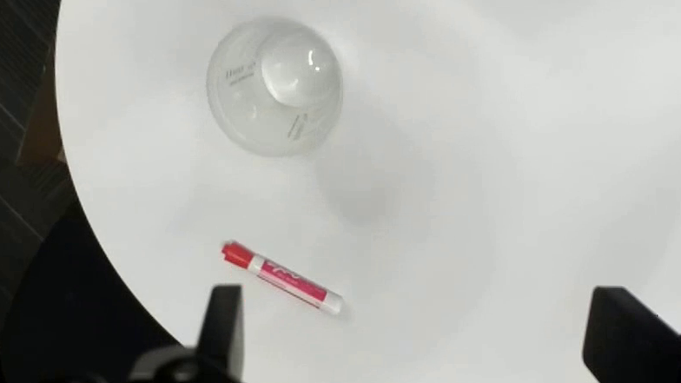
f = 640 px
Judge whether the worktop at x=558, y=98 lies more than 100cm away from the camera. No
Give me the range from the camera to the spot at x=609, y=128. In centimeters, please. 52.6cm
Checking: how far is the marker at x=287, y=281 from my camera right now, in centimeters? 57.1cm
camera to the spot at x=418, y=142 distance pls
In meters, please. 0.540m
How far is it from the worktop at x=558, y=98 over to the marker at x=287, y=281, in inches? 10.7in
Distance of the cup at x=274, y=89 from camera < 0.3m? No
